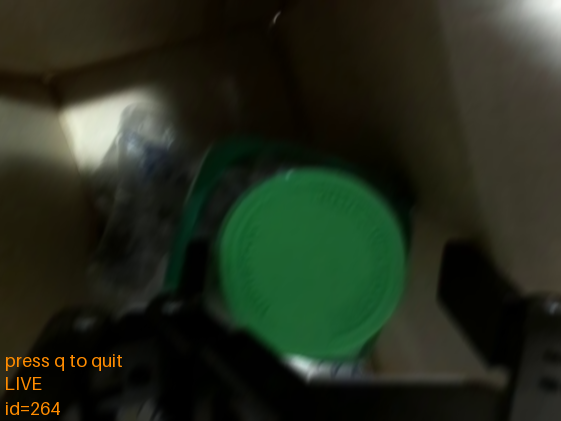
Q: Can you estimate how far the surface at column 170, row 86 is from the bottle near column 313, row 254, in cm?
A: 22.4
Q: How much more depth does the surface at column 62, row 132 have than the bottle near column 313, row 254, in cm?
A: 16.8
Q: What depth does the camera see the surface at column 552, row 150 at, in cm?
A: 14.0
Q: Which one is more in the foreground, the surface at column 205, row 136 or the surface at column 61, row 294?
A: surface at column 61, row 294
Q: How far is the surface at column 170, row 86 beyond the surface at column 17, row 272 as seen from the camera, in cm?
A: 11.6
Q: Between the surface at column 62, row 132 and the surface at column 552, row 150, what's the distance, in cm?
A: 28.1
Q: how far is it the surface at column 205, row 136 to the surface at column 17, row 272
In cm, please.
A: 16.0
